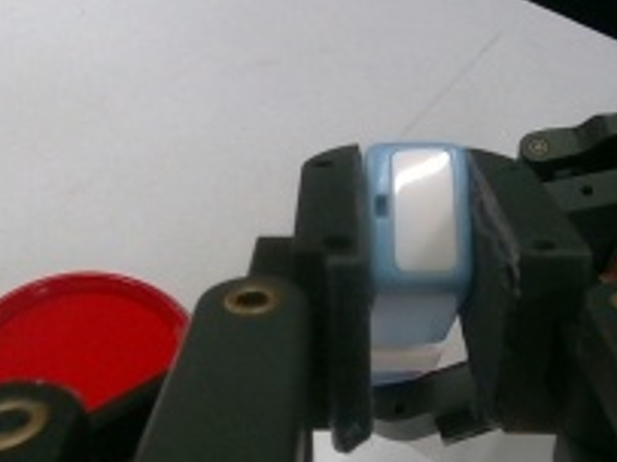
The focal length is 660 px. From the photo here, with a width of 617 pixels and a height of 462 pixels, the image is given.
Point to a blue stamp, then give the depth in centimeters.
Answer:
[417, 232], 10.2 centimeters

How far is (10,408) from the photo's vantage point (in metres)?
0.064

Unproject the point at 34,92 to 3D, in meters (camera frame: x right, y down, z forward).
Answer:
(-0.123, -0.062, 0.314)

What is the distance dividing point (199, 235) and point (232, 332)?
0.200 m

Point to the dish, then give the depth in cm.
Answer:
[62, 341], 21.7 cm

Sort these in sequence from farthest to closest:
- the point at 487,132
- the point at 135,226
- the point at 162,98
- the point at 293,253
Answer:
1. the point at 487,132
2. the point at 162,98
3. the point at 135,226
4. the point at 293,253

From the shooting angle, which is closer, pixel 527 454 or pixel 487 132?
pixel 527 454

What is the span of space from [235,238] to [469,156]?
17.4 cm

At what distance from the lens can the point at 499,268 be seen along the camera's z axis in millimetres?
88

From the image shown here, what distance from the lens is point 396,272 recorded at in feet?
0.331

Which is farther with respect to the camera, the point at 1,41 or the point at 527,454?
the point at 1,41

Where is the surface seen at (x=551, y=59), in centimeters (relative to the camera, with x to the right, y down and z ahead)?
(15.3, -10.8, 40.8)

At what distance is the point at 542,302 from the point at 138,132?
0.830 feet

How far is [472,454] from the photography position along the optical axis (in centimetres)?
22.2

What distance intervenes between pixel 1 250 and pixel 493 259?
21.3 centimetres

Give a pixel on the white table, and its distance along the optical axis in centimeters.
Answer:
(25,86), 31.5 centimeters

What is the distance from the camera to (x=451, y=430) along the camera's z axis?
0.483 feet

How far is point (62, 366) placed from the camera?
0.693ft

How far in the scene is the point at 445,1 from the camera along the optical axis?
0.436 m

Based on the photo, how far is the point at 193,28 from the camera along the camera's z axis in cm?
36.8
